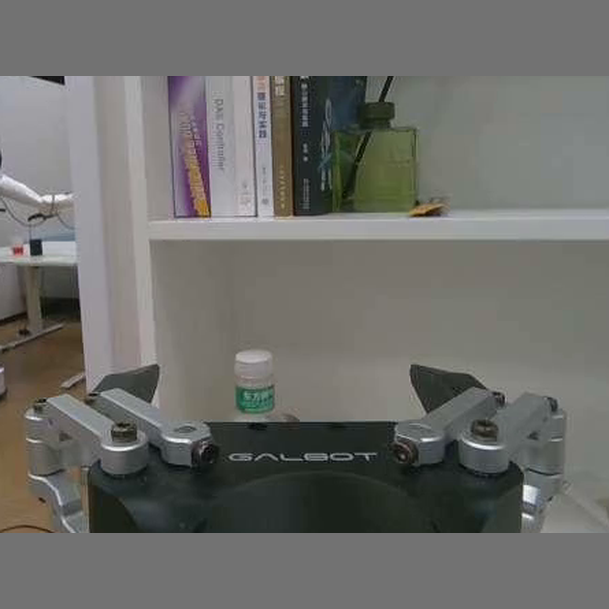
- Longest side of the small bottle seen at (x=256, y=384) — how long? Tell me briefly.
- Around 7 cm, longest side.
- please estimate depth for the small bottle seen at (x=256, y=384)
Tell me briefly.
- Roughly 55 cm from the viewpoint.
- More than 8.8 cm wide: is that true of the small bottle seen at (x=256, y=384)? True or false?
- false
